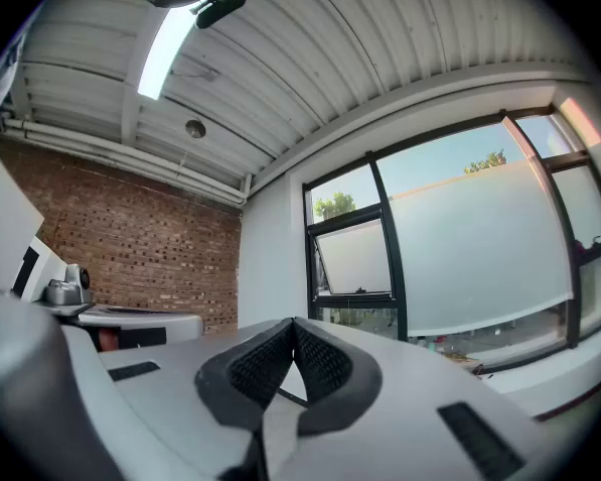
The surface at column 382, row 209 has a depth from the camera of 1.29 m.
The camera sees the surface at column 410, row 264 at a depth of 1.11 m.
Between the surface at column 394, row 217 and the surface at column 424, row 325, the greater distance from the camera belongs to the surface at column 394, row 217.
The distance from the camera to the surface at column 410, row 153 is 1.26 m.
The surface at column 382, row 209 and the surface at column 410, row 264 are 0.54 m apart.
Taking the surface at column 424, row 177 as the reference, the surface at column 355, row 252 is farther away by 0.48 m.
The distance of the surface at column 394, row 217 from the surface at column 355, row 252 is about 0.55 m.
